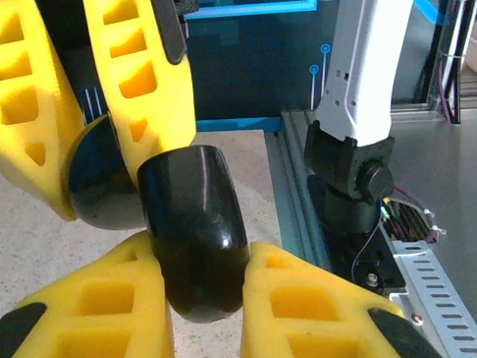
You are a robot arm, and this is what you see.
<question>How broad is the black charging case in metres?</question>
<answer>~0.018 m</answer>
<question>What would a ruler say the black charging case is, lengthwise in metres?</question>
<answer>~0.035 m</answer>
